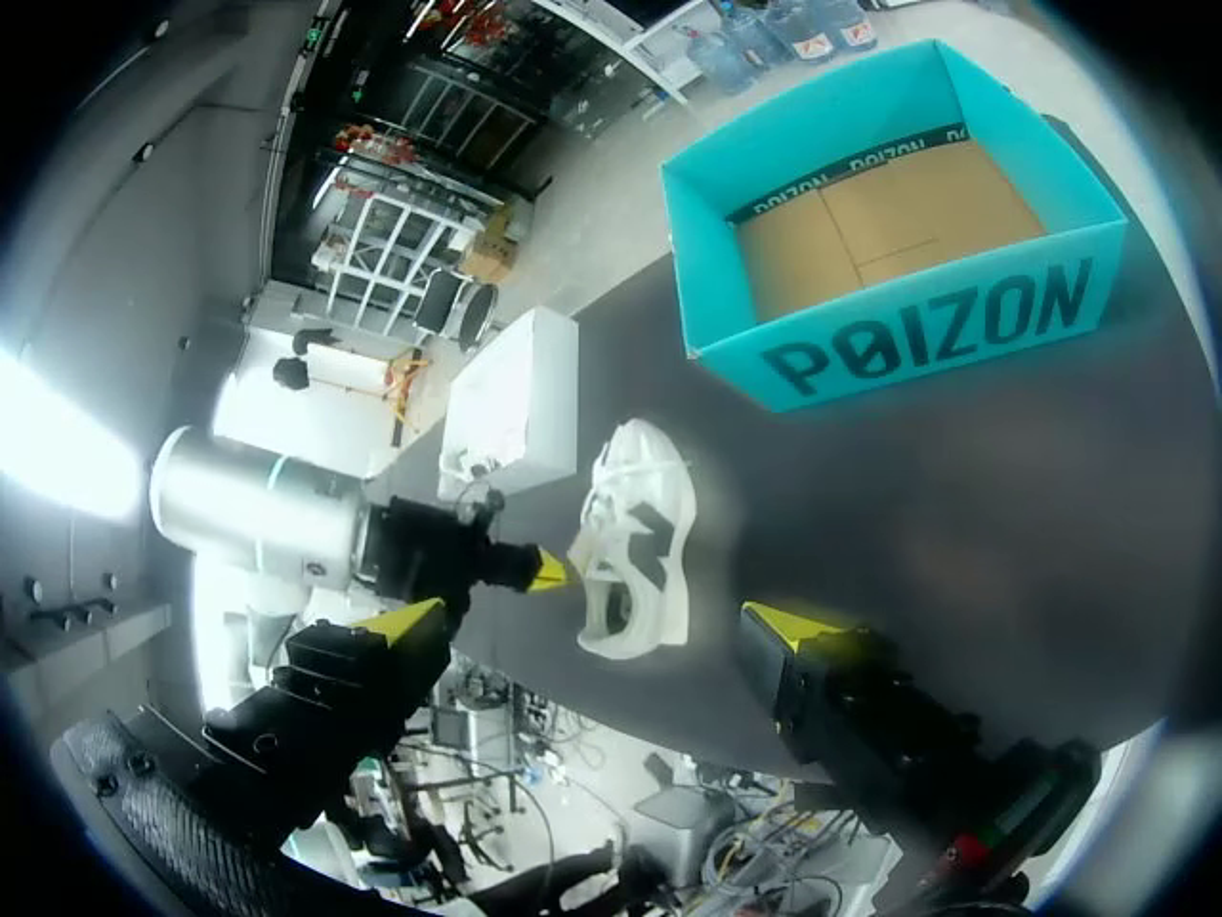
Q1. would the shoe at (638, 514) be more than 6 cm across
(Y/N)
A1. Y.

Q2. Ranking the white shoebox at (510, 419) and the shoe at (638, 514) by distance from the camera, which comes out farther?
A2. The white shoebox sits farther back.

Q3. Compute the norm of the vector from the white shoebox at (510, 419) to the shoe at (638, 514). Roughly is fine.
A3. ~46 cm

